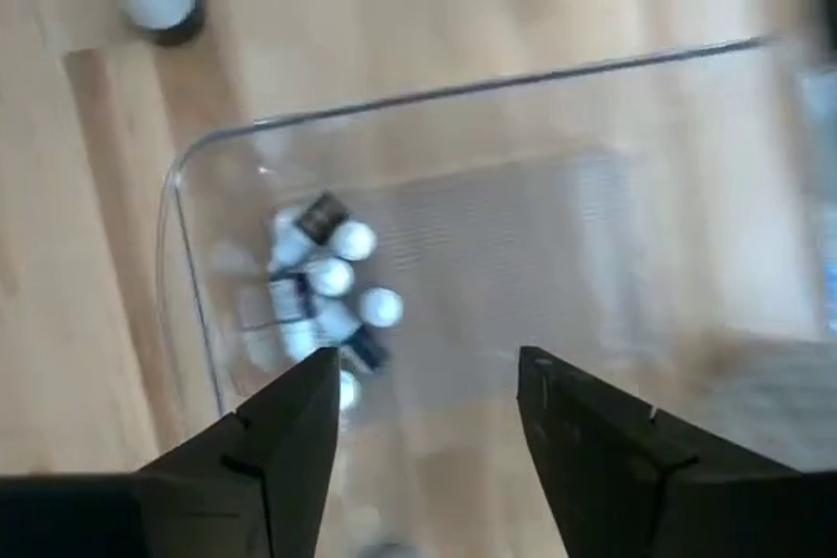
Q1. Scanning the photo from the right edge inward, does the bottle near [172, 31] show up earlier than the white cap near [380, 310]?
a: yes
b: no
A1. b

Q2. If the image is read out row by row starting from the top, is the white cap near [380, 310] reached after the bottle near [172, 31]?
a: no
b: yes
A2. b

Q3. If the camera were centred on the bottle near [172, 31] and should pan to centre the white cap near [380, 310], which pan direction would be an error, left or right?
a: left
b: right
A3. a

